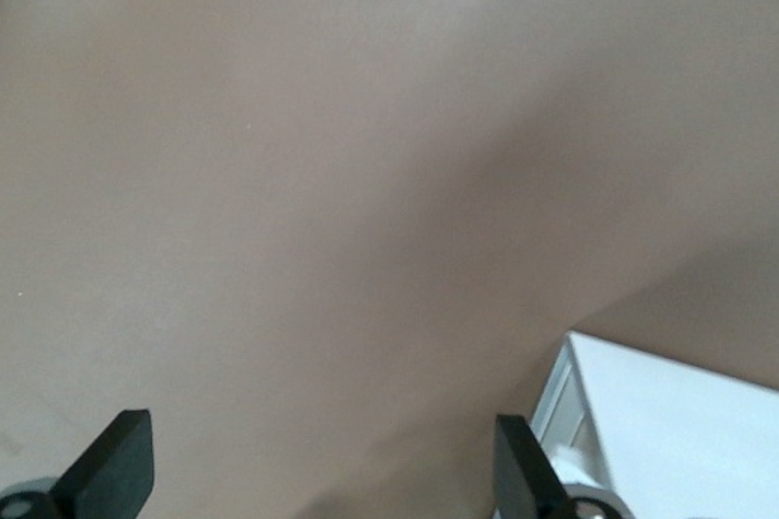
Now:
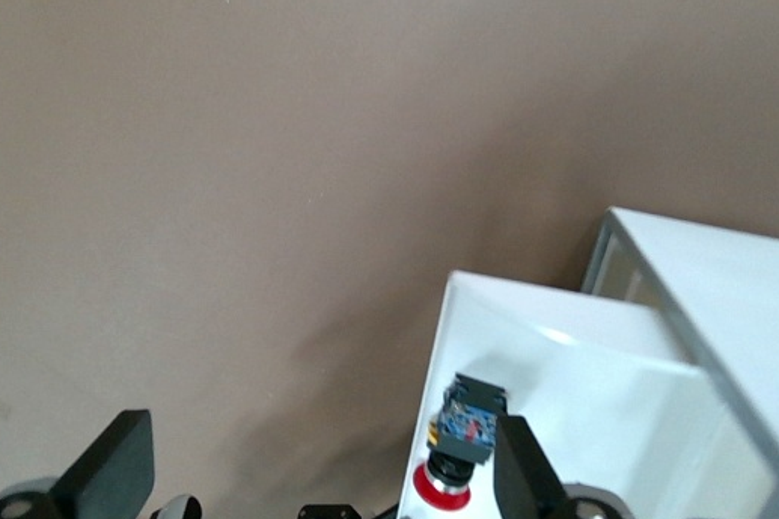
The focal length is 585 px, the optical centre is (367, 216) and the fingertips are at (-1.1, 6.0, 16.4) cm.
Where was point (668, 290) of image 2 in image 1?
[597, 432]
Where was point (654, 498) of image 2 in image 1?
out of view
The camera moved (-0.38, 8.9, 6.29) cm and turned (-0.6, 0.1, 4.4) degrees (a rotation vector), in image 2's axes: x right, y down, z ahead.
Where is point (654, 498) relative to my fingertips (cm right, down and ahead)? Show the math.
Match in image 1: out of view, so can't triangulate
Depth ≈ 33.3 cm
Right of the camera ≈ 16.6 cm
Down from the camera ≈ 16.2 cm
From the fingertips = (right, down, depth) - fingertips = (16.6, 16.2, 33.3) - (-1.1, 6.0, 16.4) = (17.7, 10.2, 16.9) cm
Between the fingers? no
